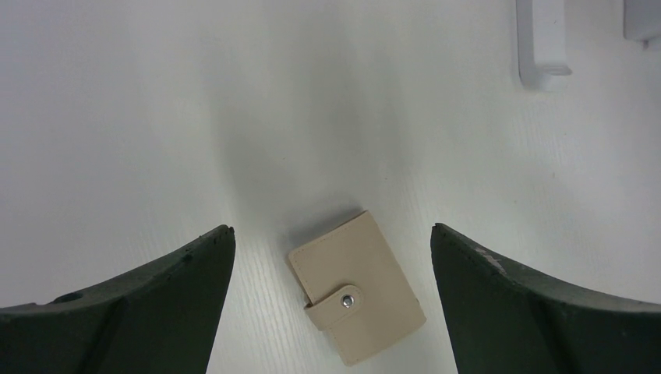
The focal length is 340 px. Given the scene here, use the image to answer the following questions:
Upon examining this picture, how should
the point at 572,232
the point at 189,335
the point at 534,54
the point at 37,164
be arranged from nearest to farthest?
the point at 189,335 → the point at 37,164 → the point at 534,54 → the point at 572,232

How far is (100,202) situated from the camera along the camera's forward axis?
0.834 ft

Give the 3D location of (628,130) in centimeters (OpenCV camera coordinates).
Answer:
(27.2, -5.3, 31.0)

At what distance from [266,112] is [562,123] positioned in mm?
261

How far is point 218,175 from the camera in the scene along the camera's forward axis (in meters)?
0.265

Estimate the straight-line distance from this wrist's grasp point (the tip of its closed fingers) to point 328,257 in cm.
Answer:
11.4

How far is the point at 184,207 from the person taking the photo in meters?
0.262

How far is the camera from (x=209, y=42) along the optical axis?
26.2cm

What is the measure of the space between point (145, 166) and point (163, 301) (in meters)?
0.204

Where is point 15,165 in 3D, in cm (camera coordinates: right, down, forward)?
(-23.6, -1.7, 24.6)

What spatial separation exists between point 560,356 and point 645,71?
375 mm

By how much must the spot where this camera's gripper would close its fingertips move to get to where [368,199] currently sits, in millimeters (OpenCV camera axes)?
(29, -9, 131)

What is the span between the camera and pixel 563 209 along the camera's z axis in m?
0.304

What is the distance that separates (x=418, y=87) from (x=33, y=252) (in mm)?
325

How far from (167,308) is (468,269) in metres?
0.088

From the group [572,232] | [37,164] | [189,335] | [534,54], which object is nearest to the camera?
[189,335]

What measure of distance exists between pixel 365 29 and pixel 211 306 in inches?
9.60

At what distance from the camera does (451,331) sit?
4.82 inches

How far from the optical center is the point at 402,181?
0.932 ft

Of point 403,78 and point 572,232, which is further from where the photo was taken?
point 572,232

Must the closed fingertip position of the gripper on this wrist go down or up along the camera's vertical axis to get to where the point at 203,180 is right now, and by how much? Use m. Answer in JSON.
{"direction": "up", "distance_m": 0.025}

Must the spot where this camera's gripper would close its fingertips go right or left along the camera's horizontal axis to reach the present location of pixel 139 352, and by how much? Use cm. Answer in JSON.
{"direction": "left", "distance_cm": 4.3}

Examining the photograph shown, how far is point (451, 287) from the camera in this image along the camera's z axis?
120 millimetres

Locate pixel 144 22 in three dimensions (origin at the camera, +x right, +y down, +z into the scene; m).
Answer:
(-0.146, -0.126, 0.255)

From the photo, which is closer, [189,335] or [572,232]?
[189,335]

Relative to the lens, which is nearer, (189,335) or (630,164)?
(189,335)

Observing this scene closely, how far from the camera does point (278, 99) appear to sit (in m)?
0.269
